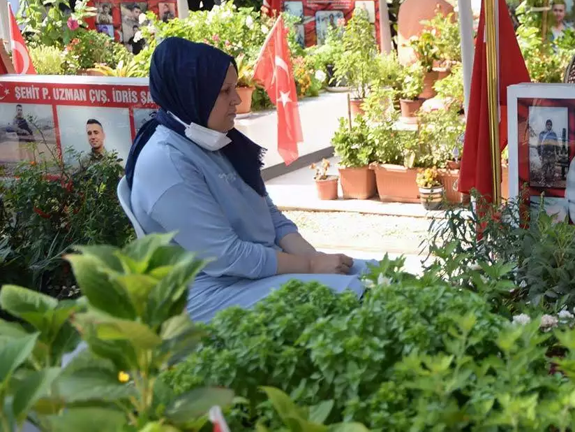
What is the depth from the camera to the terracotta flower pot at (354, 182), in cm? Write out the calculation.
Opposite edges: (339, 182), (376, 182)
Real size parallel to the image plane ≈ 25.4 cm
Size in pixels = 376 - 339 = 37 px
Focal length ≈ 970 px
Depth = focal length · real size / size in pixels = 970 · 25.4 / 37 = 665.9 cm
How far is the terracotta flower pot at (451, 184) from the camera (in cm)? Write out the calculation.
Opposite edges: (448, 168), (454, 205)
Real size parallel to the image plane ≈ 24.2 cm
Size in pixels = √((454 - 448)² + (205 - 168)²) = 37 px
Depth = focal length · real size / size in pixels = 970 · 24.2 / 37 = 634.4 cm
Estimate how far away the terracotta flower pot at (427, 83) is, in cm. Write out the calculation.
Opposite edges: (432, 70), (426, 99)
Real size parallel to the image plane ≈ 27.1 cm
Size in pixels = √((432 - 426)² + (99 - 70)²) = 30 px
Depth = focal length · real size / size in pixels = 970 · 27.1 / 30 = 876.2 cm
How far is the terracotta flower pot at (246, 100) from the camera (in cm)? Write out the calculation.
Opposite edges: (246, 86), (245, 113)
Real size parallel to the image plane ≈ 22.3 cm
Size in pixels = √((246 - 245)² + (113 - 86)²) = 27 px
Depth = focal length · real size / size in pixels = 970 · 22.3 / 27 = 801.1 cm
